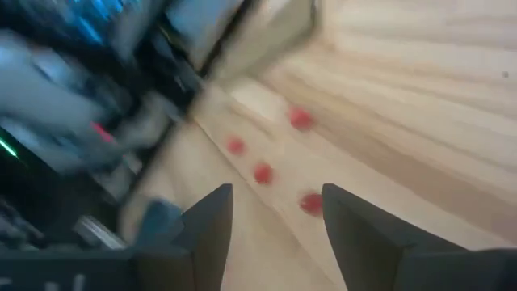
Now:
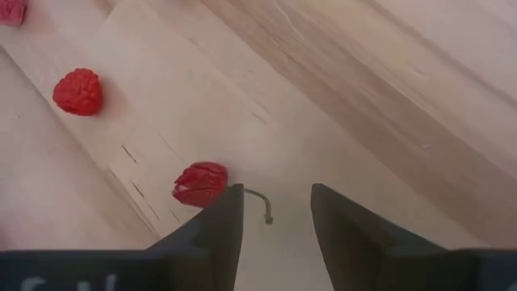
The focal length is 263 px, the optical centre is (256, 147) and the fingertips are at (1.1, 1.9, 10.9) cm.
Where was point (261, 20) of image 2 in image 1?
[339, 135]
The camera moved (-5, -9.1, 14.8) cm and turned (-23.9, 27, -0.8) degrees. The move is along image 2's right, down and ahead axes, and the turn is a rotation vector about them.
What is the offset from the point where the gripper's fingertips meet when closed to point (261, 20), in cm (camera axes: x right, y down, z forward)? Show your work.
In image 1: (339, 135)
Lens distortion: small
With the camera's turn undone = (339, 135) rotated by (23.9, -27, 0.8) degrees = (213, 17)
Parallax in x = 213 - 261 = -48 px
Pixels from centre = 213 - 256 = -43 px
Depth = (focal length × move right - pixels from centre × move ahead) / parallax = (263 × (-5) - (-43) × 14.8) / (-48) = (-1315 - (-636.4)) / (-48) = -678.6 / (-48) = 14.1 cm
Right of the camera = (x - centre x) × depth / focal length = (261 - 256) × 14.1 / 263 = 0.3 cm
Down from the camera = (y - centre y) × depth / focal length = (20 - 147) × 14.1 / 263 = -6.8 cm
Offset = (right, down, depth) - fingertips = (0.3, -6.8, 14.1) - (1.1, 1.9, 10.9) = (-0.8, -8.7, 3.2) cm
If I closed now, would that point be between the fingertips? no
